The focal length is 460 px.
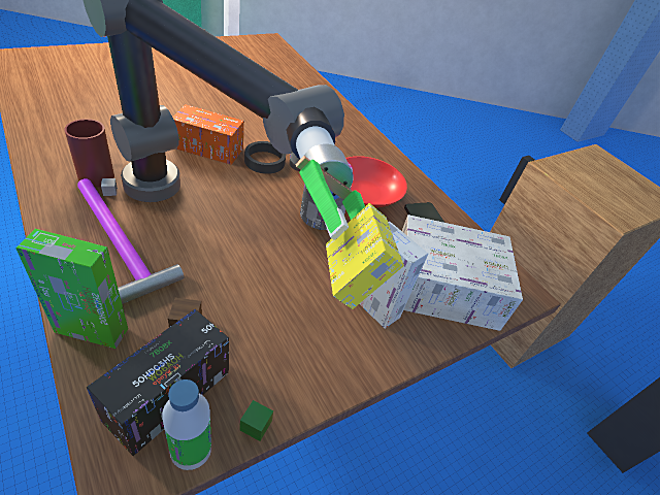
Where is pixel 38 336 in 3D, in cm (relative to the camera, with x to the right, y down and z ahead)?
(-101.1, 30.9, 161.0)

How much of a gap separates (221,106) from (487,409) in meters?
1.37

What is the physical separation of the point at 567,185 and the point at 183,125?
1.15 m

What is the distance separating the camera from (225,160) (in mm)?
1020

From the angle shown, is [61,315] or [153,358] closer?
[153,358]

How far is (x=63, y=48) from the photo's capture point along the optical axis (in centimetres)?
126.7

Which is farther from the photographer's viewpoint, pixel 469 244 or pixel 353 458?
pixel 353 458

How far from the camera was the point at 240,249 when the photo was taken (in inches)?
33.57

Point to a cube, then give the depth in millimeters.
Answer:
(256, 420), 603 millimeters

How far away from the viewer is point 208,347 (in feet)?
1.96

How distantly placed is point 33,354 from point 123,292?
44.27 inches

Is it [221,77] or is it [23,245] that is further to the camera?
[221,77]

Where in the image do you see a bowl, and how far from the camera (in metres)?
(376, 180), 1.058 metres

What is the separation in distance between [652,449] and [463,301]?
120.3 cm

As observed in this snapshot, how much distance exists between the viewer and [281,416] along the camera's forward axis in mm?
645

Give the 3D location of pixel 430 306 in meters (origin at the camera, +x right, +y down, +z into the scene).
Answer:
(0.172, 0.102, 0.795)

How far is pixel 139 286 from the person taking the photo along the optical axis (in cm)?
72.9

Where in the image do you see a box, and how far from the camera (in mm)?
(74, 287), 586 mm

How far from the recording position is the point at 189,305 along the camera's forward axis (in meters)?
0.70

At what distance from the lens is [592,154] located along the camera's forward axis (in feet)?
5.30
